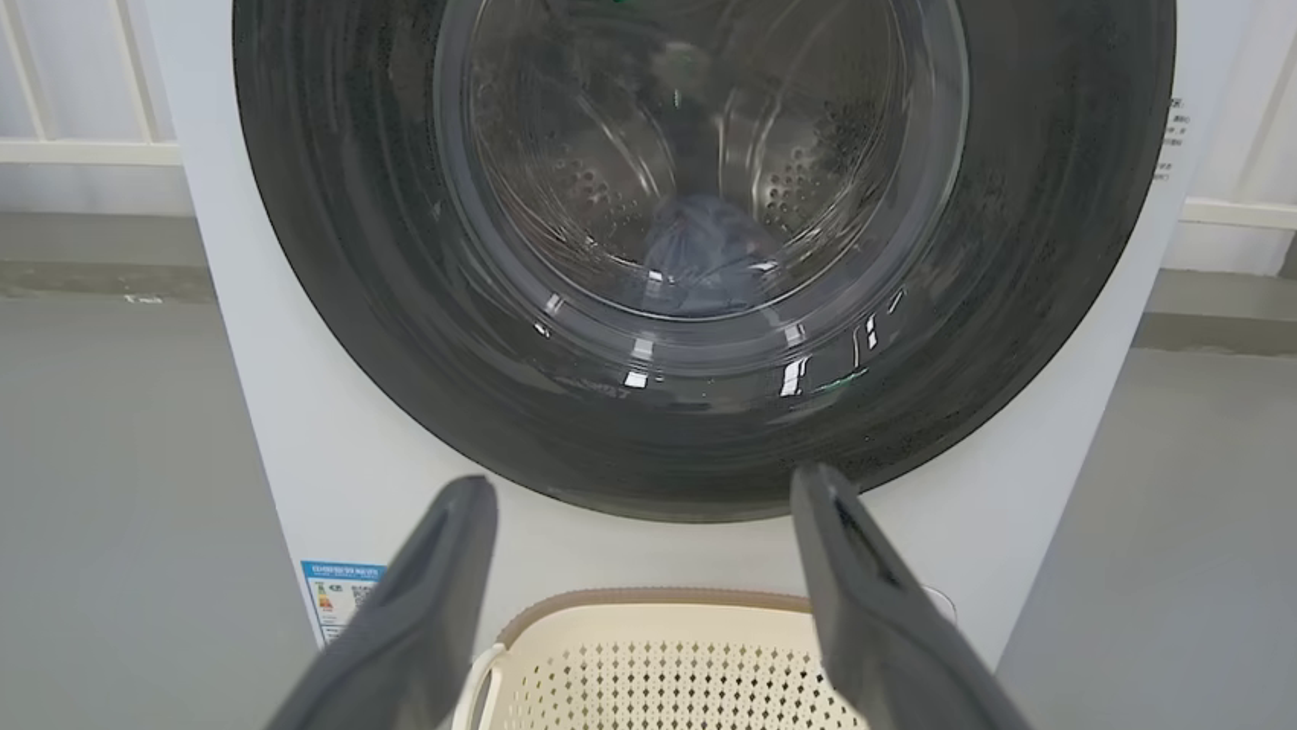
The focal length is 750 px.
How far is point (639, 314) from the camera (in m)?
0.49
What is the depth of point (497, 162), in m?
0.45
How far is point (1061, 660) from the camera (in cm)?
67.5
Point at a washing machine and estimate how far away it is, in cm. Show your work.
Position in the image: (691, 118)
Opposite edges: (206, 245), (1165, 245)
Apparent span = 1165 - 206 = 959 px
Real span ≈ 57.8 cm
Distance from the camera = focal length · real span / apparent span = 750 · 57.8 / 959 = 45.2 cm
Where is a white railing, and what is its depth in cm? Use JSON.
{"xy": [34, 148], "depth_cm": 110.2}
